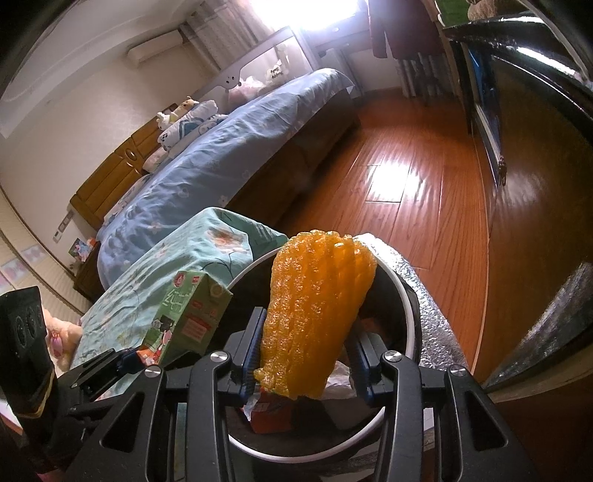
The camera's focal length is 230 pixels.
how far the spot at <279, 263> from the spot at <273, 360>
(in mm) Roughly 44 millimetres.
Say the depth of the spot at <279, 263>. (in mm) Roughly 107 millimetres.
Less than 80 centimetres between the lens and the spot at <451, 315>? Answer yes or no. Yes.
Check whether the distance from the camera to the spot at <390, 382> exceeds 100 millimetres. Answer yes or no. No.
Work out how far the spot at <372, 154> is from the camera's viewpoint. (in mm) Roughly 1152 millimetres.
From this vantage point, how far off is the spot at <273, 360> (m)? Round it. Roughly 0.08 metres.
